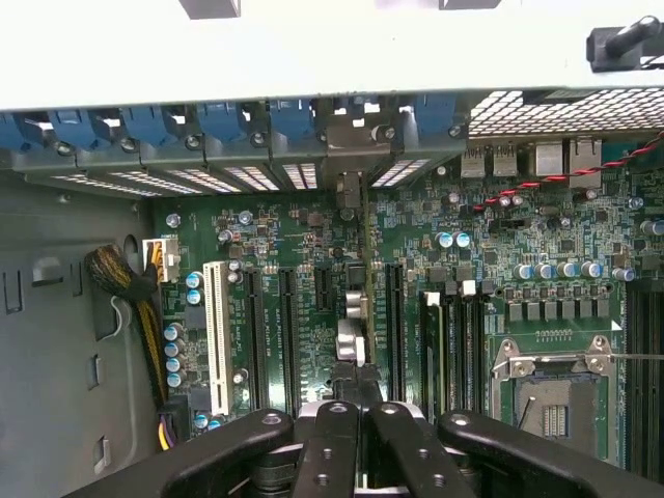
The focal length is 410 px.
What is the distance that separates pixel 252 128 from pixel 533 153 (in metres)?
0.157

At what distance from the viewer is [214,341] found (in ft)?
0.743

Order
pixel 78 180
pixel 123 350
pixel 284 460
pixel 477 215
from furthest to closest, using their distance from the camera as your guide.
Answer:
pixel 477 215 → pixel 123 350 → pixel 78 180 → pixel 284 460

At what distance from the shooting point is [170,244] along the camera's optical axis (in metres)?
0.223

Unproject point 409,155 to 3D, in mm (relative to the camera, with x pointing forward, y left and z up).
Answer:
(133, -25, 32)

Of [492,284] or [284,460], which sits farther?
[492,284]

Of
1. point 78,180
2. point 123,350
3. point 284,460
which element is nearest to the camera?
point 284,460

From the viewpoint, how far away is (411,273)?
238 millimetres

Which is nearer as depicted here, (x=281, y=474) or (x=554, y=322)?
(x=281, y=474)

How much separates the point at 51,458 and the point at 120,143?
0.120 meters

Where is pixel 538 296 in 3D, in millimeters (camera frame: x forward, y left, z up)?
(240, -123, -25)

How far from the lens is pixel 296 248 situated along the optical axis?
23.7cm

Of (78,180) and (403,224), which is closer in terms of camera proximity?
(78,180)

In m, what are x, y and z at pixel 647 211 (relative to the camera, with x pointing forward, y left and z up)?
(0.239, -0.188, 0.025)

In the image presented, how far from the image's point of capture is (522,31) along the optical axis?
0.282ft

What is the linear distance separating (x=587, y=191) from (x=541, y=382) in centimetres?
11.4

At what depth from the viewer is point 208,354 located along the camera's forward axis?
0.239 m

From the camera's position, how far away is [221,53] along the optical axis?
0.278 feet

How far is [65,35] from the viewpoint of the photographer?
84mm

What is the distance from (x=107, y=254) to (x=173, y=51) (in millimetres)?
114

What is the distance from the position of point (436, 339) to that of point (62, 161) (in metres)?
0.198

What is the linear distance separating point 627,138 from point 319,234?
0.563 ft

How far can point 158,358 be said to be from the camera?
23.0cm
